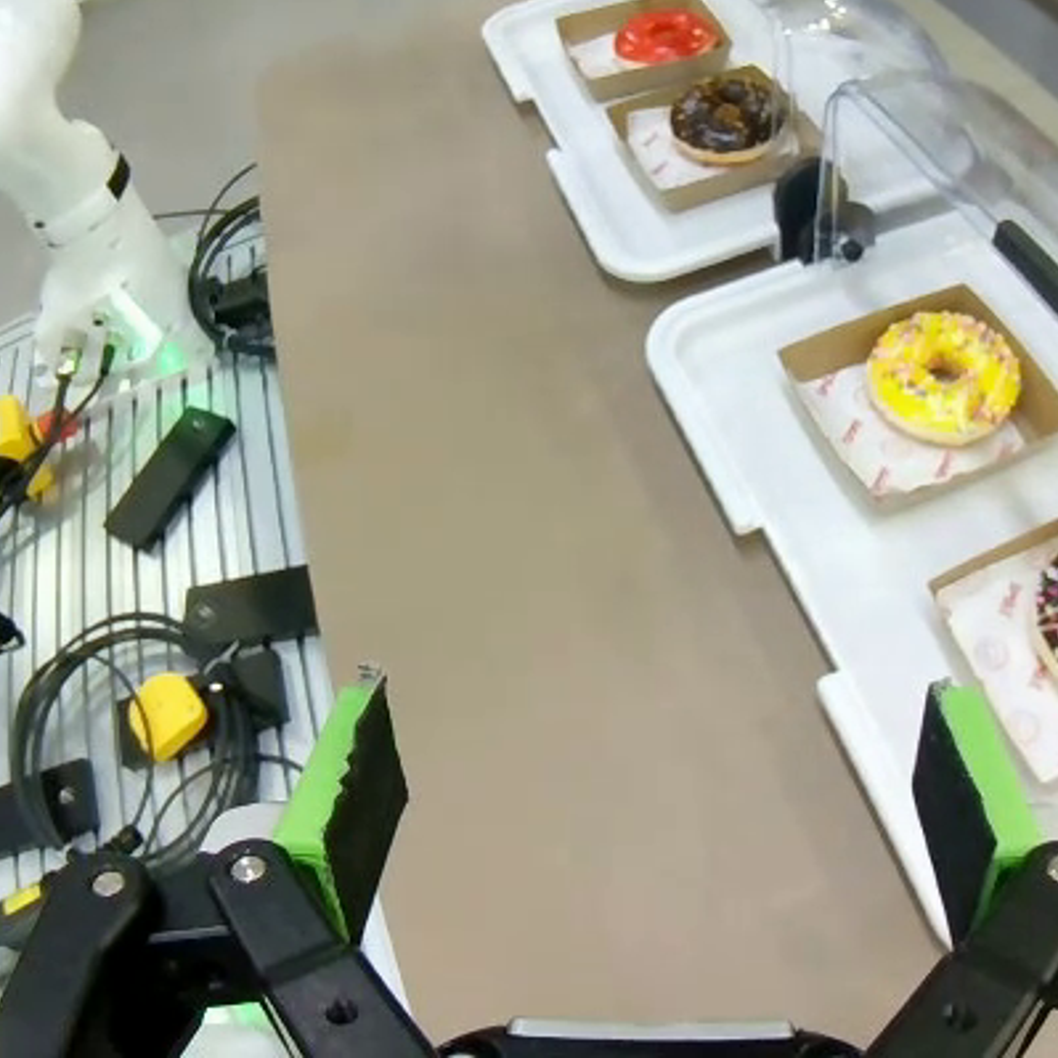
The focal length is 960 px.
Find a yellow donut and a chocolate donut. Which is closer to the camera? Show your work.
Yellow donut: pixel (940, 375), depth ≈ 57.2 cm
Chocolate donut: pixel (727, 123), depth ≈ 75.0 cm
Comparison: 57.2 < 75.0
Closer to the camera: yellow donut
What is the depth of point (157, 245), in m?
0.912
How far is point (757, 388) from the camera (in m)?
0.609
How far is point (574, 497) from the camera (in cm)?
59.3
